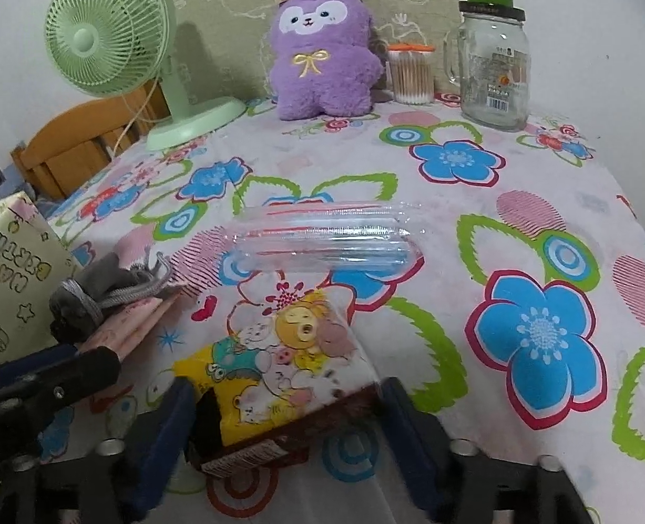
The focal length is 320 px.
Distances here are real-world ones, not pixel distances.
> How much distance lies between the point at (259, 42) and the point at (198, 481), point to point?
22.3 in
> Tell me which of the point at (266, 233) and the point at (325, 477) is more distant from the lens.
The point at (266, 233)
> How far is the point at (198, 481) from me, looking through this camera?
3.9 in
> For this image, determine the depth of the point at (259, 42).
17.3 in
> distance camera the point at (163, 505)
3.6 in
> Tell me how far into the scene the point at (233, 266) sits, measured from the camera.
7.5 in
